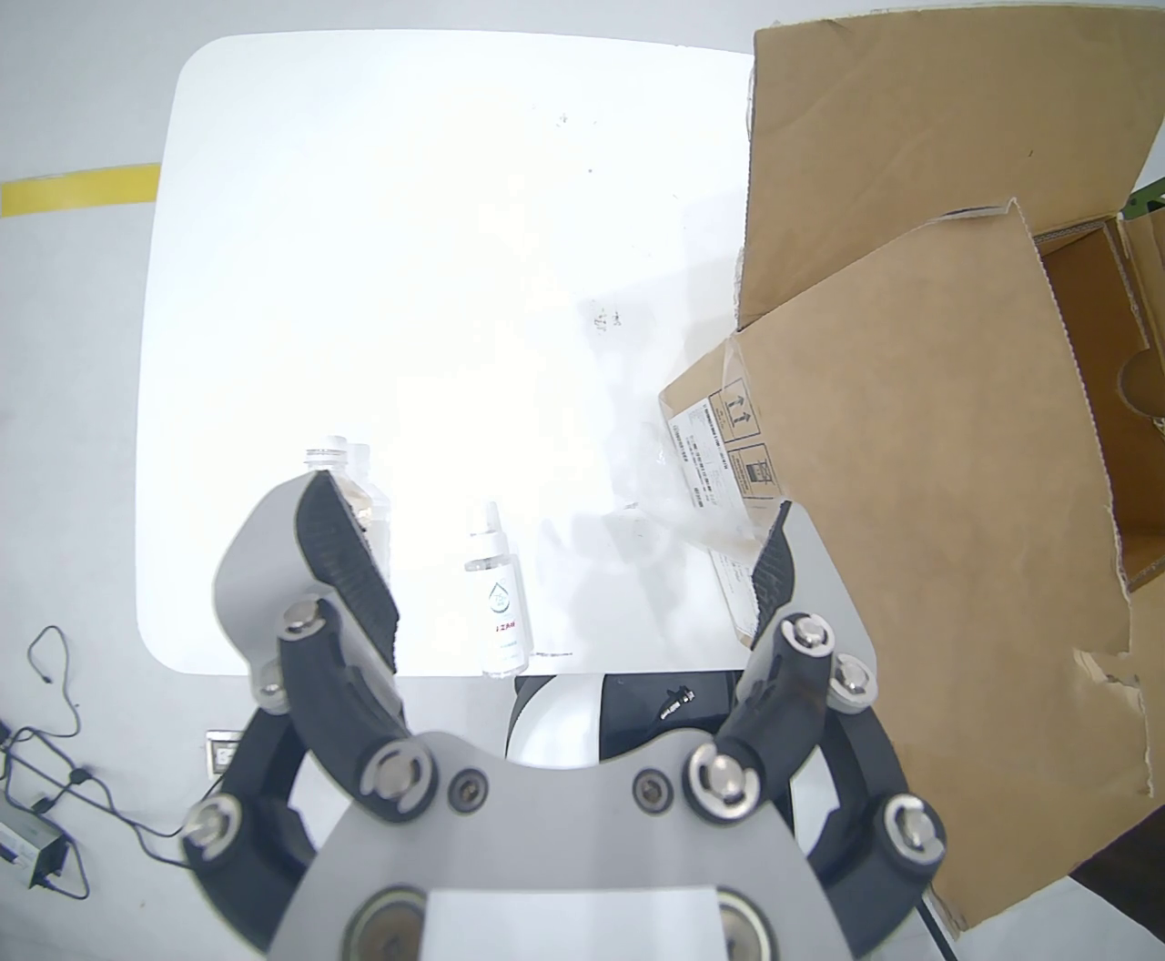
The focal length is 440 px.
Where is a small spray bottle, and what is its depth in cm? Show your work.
Location: (495, 591)
Edge pixels: (476, 506), (509, 676)
Apparent span = sqrt((509 - 476)^2 + (676 - 506)^2) = 173 px
True span ≈ 13.6 cm
Distance = focal length * true span / apparent span = 440 * 13.6 / 173 = 34.6 cm
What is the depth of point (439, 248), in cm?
38.0
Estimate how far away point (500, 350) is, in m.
0.38
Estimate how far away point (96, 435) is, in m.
0.91
